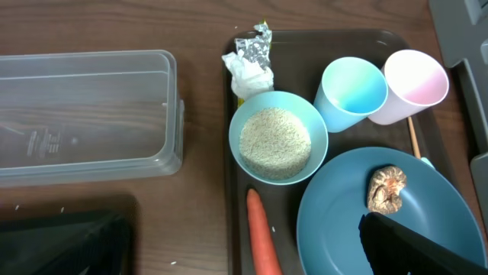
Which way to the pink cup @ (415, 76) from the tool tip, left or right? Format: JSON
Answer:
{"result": "right"}
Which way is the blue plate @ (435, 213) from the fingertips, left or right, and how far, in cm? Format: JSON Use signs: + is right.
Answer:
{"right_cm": 23.0}
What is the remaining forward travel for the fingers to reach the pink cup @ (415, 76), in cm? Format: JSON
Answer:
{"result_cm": 24.7}
